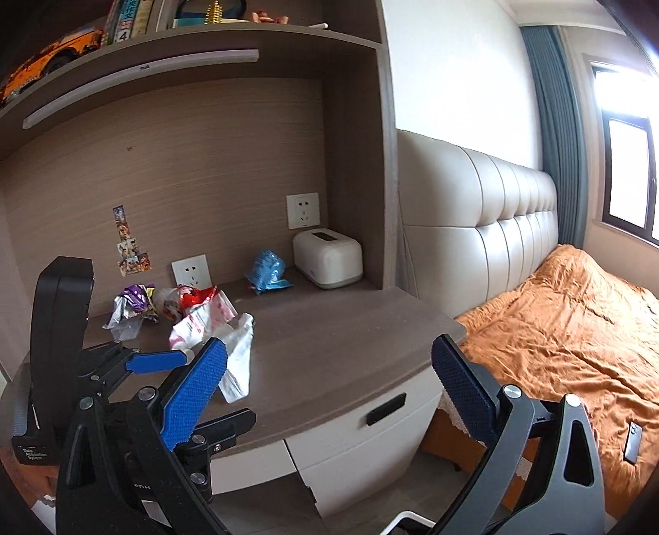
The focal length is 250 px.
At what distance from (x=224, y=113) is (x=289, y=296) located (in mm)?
439

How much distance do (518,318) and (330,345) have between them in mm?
825

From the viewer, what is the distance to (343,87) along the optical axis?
0.456 metres

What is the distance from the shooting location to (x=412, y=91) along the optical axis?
25.46 inches

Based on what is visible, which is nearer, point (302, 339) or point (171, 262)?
point (302, 339)

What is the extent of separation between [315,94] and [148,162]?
43.6cm

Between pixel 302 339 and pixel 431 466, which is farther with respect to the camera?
pixel 431 466

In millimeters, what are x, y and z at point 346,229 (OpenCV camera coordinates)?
(42, -100, 600)

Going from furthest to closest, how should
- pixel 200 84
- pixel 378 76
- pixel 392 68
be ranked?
pixel 392 68
pixel 200 84
pixel 378 76

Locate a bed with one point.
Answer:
(568, 329)

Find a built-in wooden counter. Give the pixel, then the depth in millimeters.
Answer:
(329, 350), 361 millimeters

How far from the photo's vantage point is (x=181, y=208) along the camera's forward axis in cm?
48.8

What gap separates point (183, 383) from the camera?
7.3 centimetres

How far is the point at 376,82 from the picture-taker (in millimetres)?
369

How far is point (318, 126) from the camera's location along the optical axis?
0.569 metres

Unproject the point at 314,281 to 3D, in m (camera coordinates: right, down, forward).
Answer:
(-0.030, 0.022, 0.551)

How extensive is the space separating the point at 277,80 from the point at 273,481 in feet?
2.746

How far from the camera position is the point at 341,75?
446 millimetres

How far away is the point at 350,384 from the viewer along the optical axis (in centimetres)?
29.7
